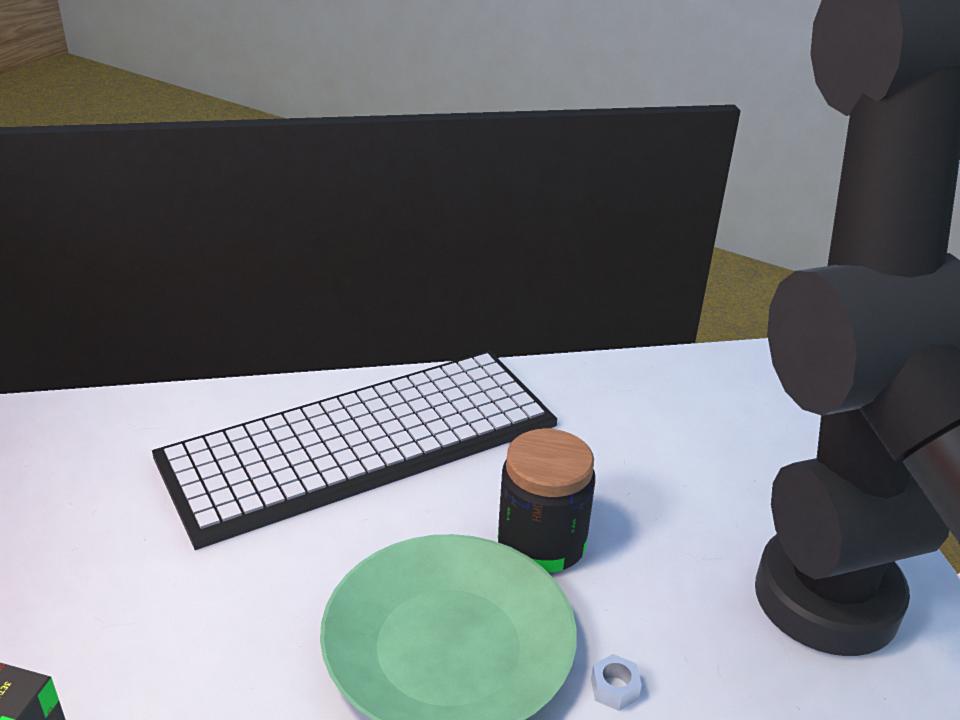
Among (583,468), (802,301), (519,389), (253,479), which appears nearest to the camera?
(802,301)

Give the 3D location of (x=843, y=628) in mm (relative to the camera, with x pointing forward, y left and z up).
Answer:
(736, -271, -200)

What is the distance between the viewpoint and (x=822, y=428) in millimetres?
714

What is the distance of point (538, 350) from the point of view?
1351mm

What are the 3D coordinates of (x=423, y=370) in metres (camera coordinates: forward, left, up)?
(1.015, 0.058, -0.011)

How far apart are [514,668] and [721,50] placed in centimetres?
249.4

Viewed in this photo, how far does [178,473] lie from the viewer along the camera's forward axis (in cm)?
87.0

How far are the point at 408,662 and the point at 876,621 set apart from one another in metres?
0.35

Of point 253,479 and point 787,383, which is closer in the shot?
point 787,383

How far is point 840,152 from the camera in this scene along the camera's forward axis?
281.0cm

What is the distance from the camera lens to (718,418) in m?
0.99

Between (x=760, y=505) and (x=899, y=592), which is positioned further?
(x=760, y=505)

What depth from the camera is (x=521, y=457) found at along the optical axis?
2.554ft

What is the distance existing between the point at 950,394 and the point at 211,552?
1.875ft

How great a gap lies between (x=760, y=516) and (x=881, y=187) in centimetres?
38.6

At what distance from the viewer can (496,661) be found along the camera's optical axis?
734mm

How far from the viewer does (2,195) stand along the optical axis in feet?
3.59
